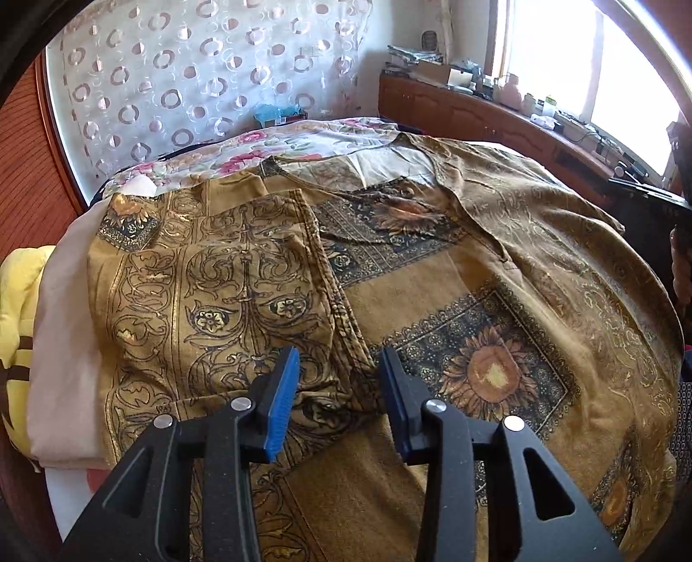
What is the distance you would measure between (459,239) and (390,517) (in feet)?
0.592

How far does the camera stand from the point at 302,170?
0.238m

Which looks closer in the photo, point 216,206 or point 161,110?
point 216,206

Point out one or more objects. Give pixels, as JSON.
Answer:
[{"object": "pale cloth", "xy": [61, 346]}]

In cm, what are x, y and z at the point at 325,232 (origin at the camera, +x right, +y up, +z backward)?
(-1.0, 4.2, -18.8)

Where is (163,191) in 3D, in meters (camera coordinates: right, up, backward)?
(-0.631, 0.358, -0.759)

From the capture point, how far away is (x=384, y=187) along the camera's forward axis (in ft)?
0.729

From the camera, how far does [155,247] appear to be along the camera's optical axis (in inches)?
6.08

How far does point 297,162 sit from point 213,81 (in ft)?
5.672

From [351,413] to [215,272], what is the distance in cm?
11.0

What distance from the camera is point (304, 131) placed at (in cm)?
108.4

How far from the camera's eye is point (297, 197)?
207mm

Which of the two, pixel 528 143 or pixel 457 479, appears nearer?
pixel 457 479

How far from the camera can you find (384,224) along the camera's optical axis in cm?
19.3

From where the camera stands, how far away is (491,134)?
1086 mm

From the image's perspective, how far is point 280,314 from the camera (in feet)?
0.464

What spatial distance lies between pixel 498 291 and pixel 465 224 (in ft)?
0.217

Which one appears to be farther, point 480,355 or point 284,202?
point 284,202
